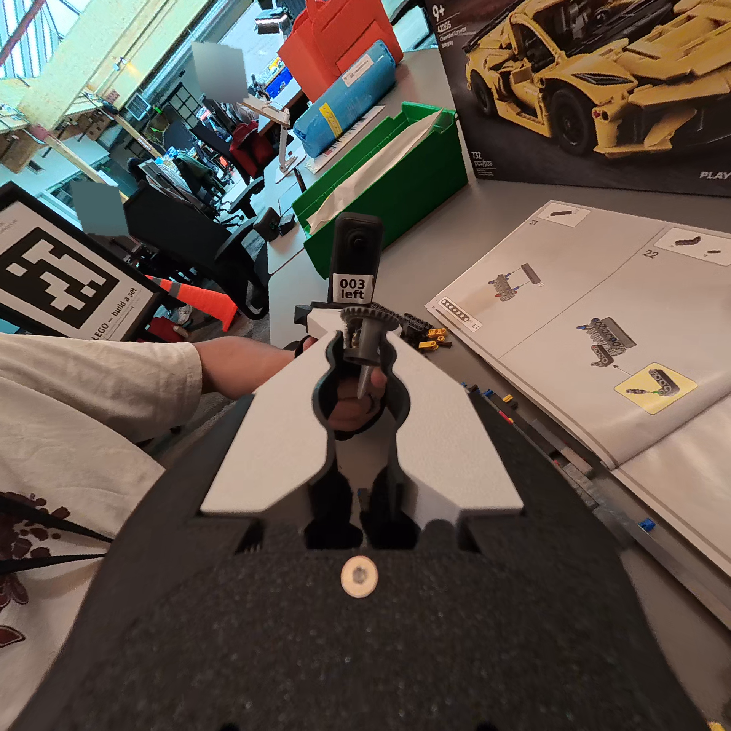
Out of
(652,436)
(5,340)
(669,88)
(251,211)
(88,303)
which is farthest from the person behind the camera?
(251,211)

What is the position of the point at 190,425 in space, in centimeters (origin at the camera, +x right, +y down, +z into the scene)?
(-120.9, 41.1, 211.5)

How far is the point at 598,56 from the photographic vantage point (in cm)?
26.0

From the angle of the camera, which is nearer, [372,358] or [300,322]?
[372,358]

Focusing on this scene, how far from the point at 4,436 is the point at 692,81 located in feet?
2.198

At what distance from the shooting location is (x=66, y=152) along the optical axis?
4907 millimetres

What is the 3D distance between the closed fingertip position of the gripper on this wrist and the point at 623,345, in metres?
0.222

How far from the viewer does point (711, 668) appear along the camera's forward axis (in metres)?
0.154

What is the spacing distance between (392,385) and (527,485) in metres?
0.048

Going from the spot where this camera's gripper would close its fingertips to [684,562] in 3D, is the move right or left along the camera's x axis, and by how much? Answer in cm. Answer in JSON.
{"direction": "right", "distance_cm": 18.4}

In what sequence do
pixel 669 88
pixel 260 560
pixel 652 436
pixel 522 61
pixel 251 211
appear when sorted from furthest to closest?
pixel 251 211 → pixel 522 61 → pixel 669 88 → pixel 652 436 → pixel 260 560

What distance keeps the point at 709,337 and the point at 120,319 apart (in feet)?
2.976

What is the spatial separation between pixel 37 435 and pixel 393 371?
1.388 feet

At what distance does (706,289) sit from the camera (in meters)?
0.229

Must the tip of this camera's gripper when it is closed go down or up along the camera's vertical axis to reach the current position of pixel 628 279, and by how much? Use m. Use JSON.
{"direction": "up", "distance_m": 0.060}

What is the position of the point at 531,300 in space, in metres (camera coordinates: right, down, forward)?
(0.170, -0.066, 0.314)

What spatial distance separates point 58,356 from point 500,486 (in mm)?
504

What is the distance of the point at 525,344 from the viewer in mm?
291

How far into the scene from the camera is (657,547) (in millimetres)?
179

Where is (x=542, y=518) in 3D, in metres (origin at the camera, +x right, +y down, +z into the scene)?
(0.036, 0.031, 0.062)

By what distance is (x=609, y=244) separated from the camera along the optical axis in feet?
0.965

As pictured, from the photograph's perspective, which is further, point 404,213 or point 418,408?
point 404,213

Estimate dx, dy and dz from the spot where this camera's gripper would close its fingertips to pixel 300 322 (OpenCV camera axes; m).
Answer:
(-0.047, -0.017, 0.077)

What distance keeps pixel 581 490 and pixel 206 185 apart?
4911mm

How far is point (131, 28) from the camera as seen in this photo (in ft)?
14.580

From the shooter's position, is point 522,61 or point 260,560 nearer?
point 260,560

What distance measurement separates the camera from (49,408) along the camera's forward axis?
34.3cm
